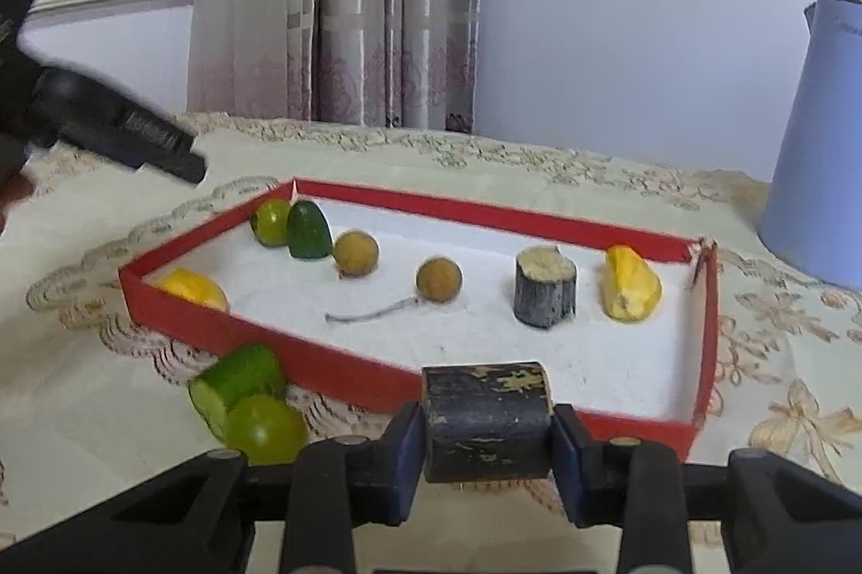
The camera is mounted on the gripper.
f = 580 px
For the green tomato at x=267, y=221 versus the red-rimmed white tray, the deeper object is the green tomato.
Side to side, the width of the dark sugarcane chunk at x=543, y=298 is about 0.034m.
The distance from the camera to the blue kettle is 0.390m.
